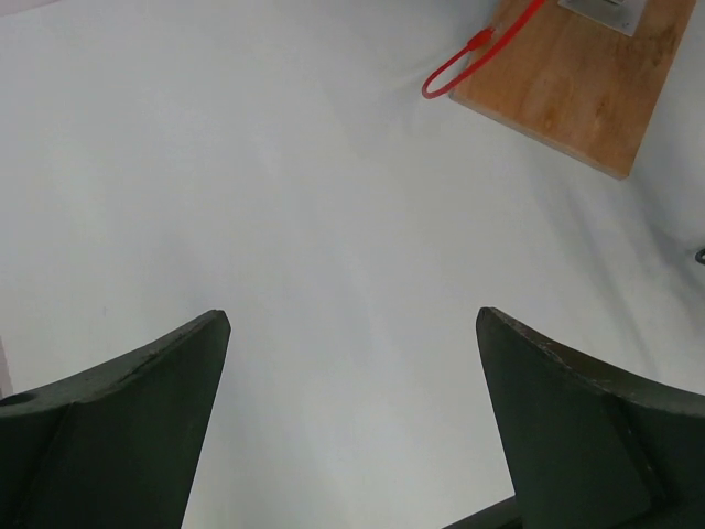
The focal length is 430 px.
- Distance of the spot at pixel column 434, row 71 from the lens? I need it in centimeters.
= 49.1
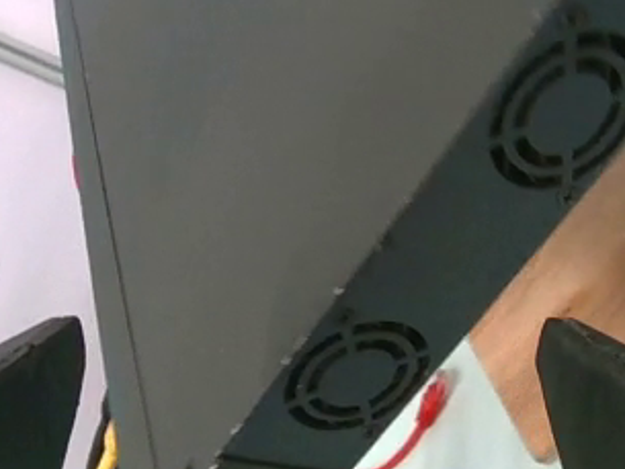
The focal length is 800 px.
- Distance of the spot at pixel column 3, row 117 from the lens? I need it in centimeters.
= 107.9
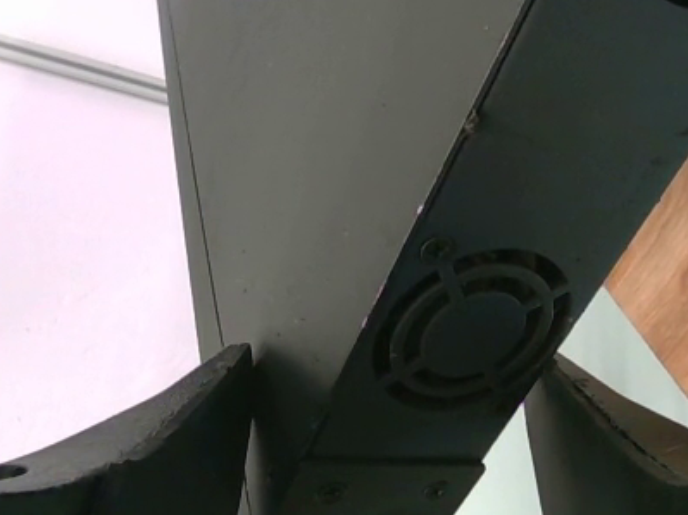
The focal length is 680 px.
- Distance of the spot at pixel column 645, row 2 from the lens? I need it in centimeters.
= 8.8
